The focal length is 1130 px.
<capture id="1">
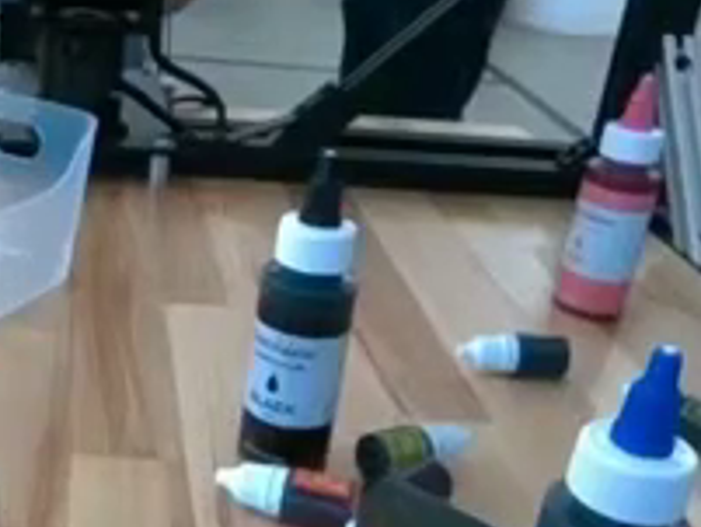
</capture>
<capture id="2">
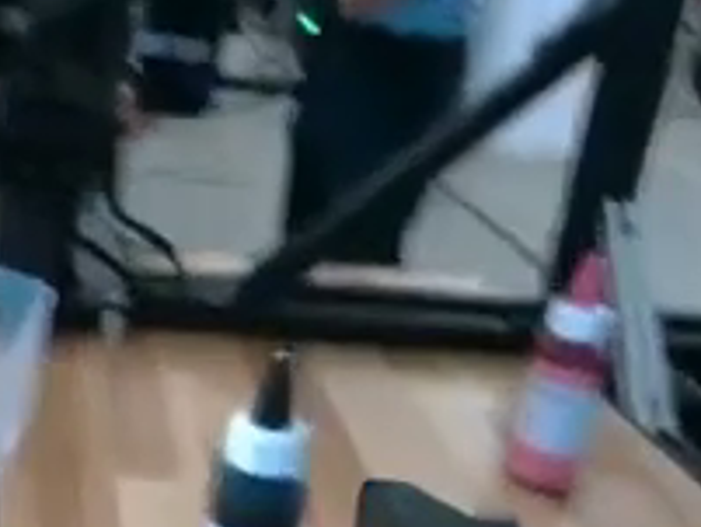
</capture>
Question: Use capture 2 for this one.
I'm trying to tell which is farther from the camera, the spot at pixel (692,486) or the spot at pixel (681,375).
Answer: the spot at pixel (681,375)

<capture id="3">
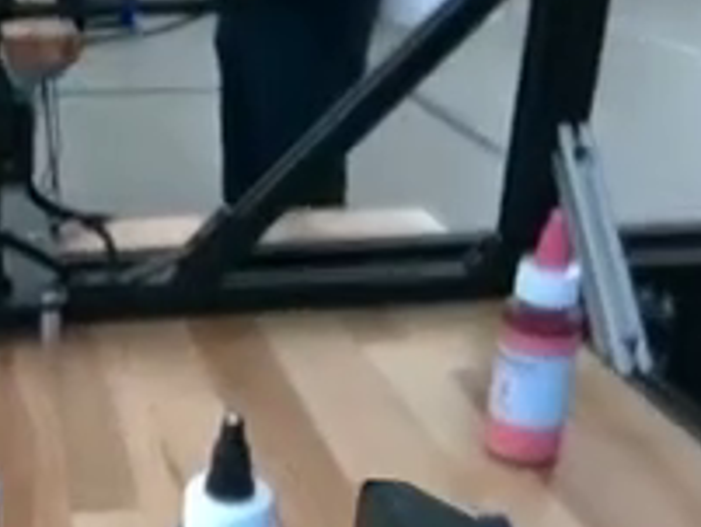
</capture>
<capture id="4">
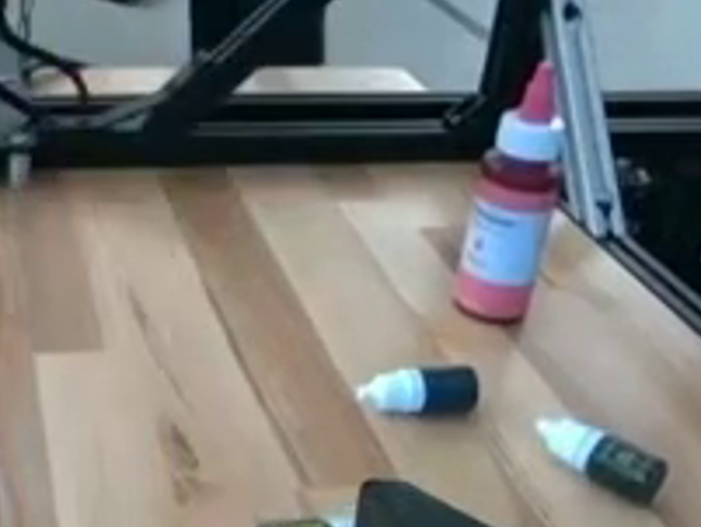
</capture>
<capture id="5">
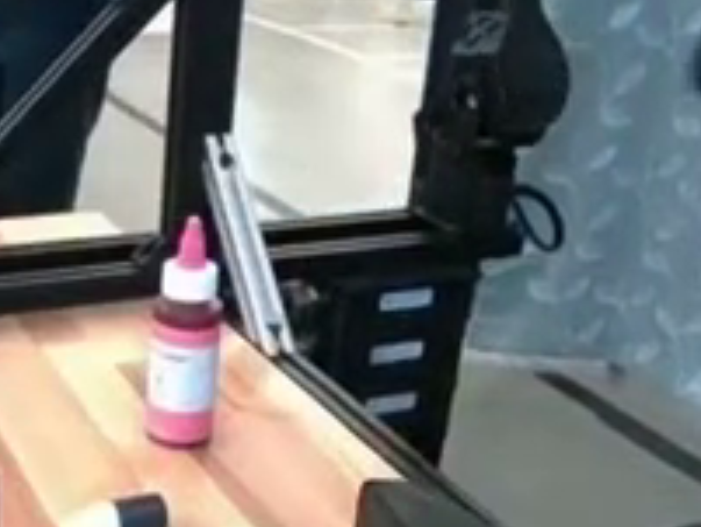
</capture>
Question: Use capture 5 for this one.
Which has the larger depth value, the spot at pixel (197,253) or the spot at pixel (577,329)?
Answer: the spot at pixel (577,329)

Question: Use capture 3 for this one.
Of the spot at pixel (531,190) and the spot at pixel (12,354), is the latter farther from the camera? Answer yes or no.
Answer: no

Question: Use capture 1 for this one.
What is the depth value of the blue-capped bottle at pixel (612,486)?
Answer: about 28cm

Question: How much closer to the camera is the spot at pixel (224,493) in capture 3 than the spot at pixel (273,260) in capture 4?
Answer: 27cm

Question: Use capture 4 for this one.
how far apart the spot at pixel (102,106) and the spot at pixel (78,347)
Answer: about 25cm

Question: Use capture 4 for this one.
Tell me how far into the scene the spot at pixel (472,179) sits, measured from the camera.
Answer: about 74cm

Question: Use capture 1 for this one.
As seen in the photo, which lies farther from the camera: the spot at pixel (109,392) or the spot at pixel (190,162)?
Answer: the spot at pixel (190,162)

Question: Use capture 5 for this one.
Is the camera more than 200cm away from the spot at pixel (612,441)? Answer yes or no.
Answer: yes

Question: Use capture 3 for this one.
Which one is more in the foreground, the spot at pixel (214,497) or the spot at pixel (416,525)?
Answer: the spot at pixel (416,525)

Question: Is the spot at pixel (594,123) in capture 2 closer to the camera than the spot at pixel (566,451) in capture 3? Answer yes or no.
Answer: no

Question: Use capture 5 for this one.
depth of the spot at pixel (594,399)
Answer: about 286cm

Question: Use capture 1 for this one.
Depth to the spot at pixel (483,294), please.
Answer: about 64cm

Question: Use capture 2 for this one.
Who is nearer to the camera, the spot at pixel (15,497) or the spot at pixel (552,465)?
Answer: the spot at pixel (15,497)

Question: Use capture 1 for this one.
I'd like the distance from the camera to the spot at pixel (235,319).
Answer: about 56cm

